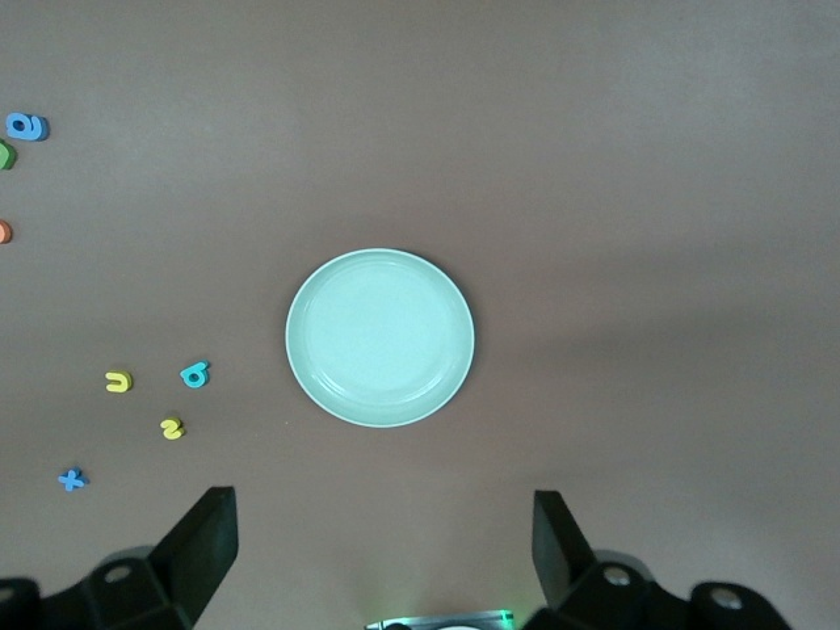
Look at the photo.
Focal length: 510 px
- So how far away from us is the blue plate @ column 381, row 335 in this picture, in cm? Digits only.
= 55.6
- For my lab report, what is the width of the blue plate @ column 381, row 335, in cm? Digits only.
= 19.7
